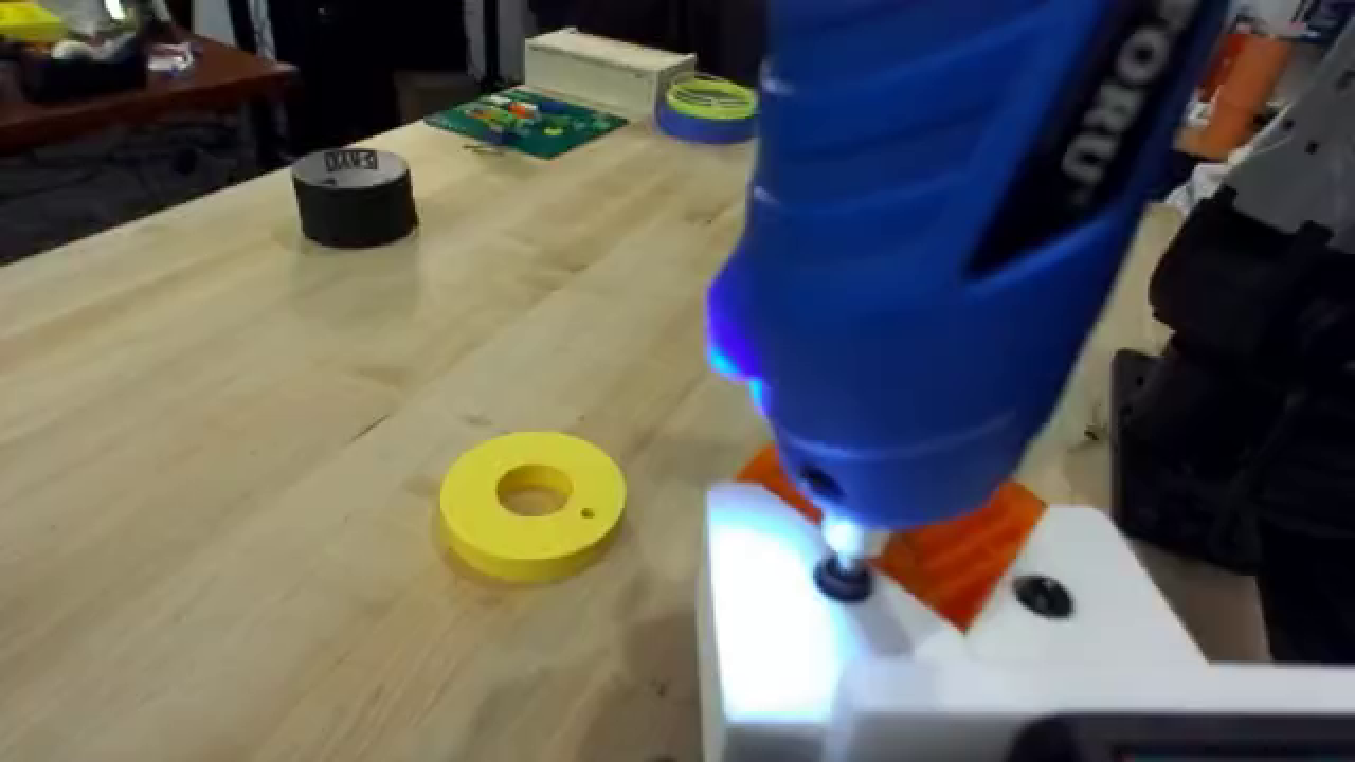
The true width of the black tape roll seen at (354,195) is 8.2 cm.
